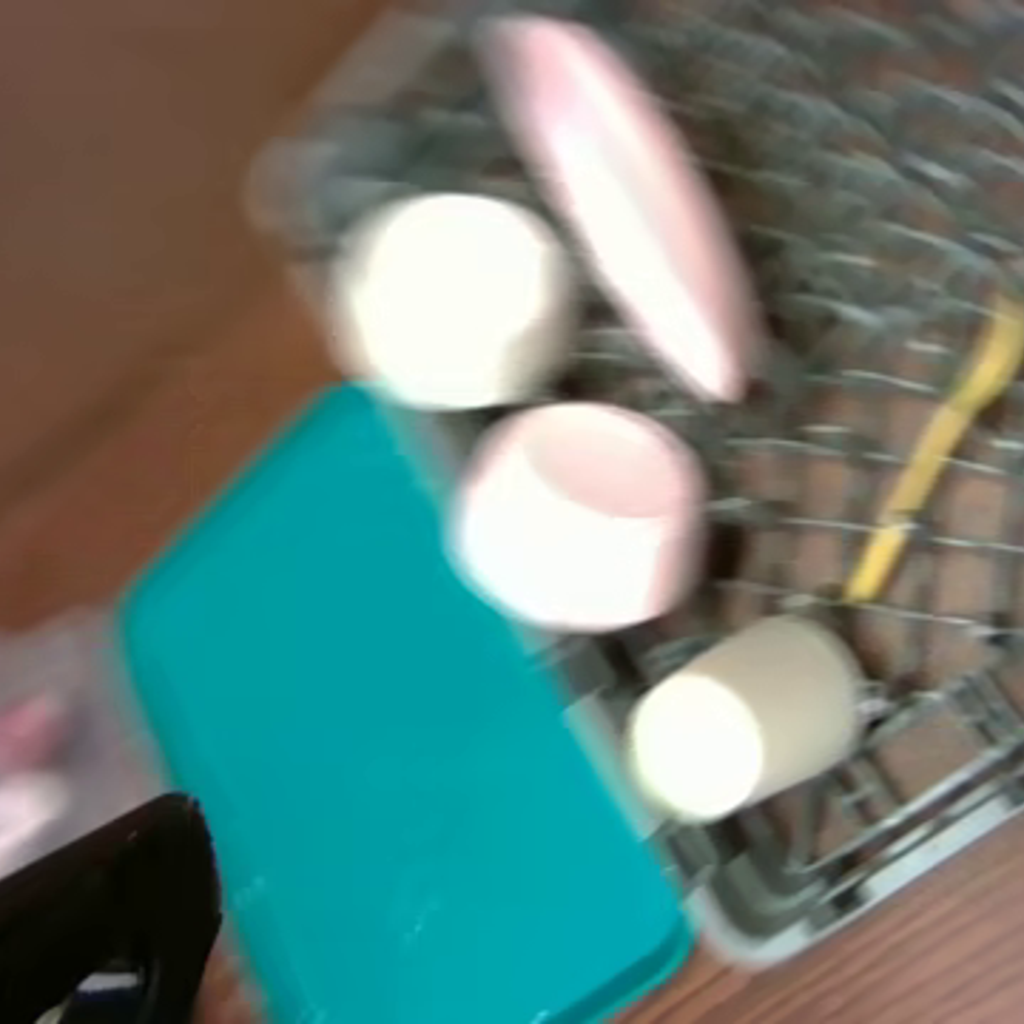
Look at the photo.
From the small bowl @ x=581, y=493 to the teal tray @ x=448, y=891 it is 0.29 meters.
The small bowl @ x=581, y=493 has a width of 0.12 meters.
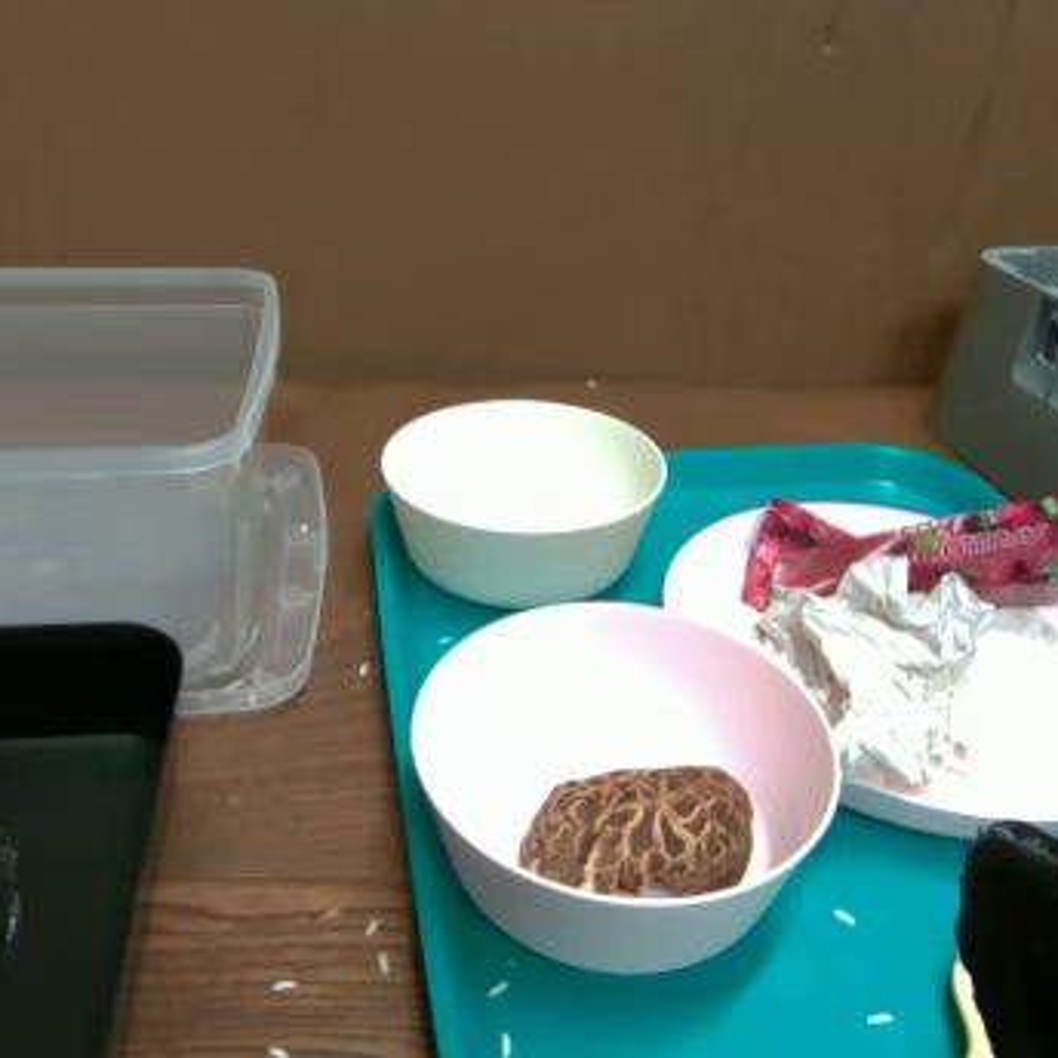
From the red wrapper @ x=1028, y=548 to the white bowl @ x=585, y=690 it is 0.17 meters.
The white bowl @ x=585, y=690 has a width of 0.11 meters.
